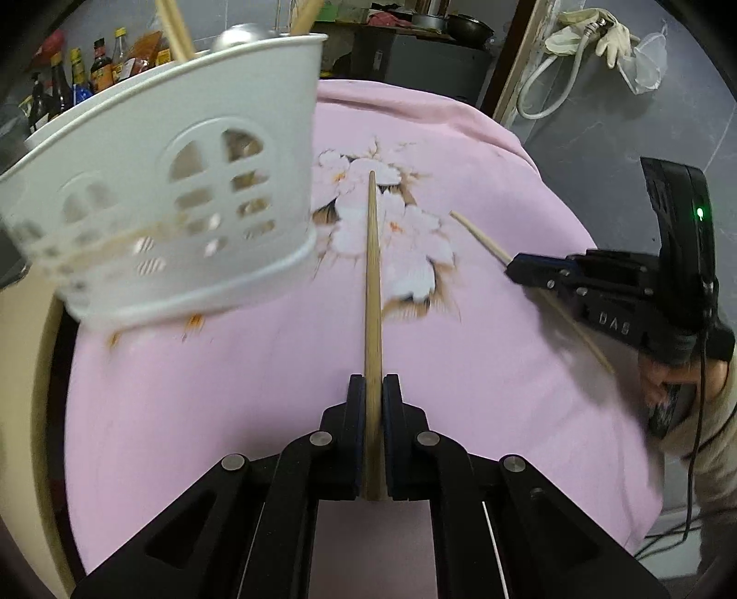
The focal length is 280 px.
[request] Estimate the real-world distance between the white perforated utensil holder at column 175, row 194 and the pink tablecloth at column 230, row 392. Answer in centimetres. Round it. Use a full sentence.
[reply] The white perforated utensil holder at column 175, row 194 and the pink tablecloth at column 230, row 392 are 9 cm apart.
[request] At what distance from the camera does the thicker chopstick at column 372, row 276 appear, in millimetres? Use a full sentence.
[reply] In this image, the depth of the thicker chopstick at column 372, row 276 is roughly 165 mm.
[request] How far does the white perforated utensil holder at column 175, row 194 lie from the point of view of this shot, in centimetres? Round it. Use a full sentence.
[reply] The white perforated utensil holder at column 175, row 194 appears at a camera distance of 8 cm.
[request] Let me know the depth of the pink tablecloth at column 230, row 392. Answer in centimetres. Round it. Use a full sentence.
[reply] The pink tablecloth at column 230, row 392 lies at roughly 12 cm from the camera.
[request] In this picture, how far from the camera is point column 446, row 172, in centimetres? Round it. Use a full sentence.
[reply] The z-distance from the camera to point column 446, row 172 is 26 cm.
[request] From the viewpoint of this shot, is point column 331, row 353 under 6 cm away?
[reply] no
